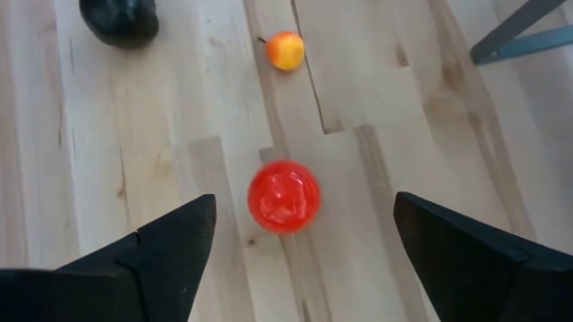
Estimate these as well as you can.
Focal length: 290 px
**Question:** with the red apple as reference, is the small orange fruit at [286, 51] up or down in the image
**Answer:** up

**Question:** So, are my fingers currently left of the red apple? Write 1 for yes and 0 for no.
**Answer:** 0

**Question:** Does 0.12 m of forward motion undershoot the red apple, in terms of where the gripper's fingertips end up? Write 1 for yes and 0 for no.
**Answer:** 0

